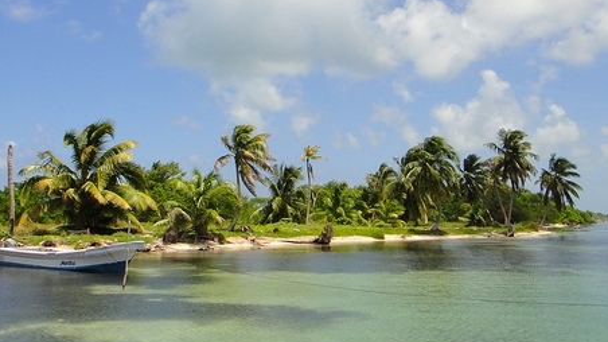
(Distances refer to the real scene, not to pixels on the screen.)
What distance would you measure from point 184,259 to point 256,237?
429 inches

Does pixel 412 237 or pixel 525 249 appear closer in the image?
pixel 525 249

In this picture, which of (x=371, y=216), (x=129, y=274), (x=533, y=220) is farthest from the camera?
(x=533, y=220)

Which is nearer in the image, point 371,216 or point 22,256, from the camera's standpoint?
point 22,256

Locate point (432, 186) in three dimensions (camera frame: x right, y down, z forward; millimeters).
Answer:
(13119, 1580, 55576)

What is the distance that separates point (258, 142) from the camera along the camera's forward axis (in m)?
41.1

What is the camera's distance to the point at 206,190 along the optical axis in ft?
121

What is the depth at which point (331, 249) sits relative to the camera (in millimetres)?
37964

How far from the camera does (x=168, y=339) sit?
12.2m

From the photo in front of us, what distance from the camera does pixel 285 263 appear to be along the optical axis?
2828 centimetres

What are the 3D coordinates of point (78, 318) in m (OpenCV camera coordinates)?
(-5.71, 3.73, 14.25)

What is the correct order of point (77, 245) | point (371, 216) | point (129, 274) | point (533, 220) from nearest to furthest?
point (129, 274), point (77, 245), point (371, 216), point (533, 220)

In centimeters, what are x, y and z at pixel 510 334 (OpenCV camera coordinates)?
(476, 376, 1262)

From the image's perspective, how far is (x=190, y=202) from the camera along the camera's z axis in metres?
36.9

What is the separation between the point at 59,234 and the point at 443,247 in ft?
86.3

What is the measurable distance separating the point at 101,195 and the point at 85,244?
500 centimetres

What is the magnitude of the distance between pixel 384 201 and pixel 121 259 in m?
43.1

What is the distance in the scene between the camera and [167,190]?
43075 mm

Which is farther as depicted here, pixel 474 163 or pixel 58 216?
pixel 474 163

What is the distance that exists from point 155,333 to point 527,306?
10.5m

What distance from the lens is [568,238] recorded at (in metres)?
55.6

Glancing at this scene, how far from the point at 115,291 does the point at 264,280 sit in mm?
5581

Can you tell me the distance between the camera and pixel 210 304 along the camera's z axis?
16.3m
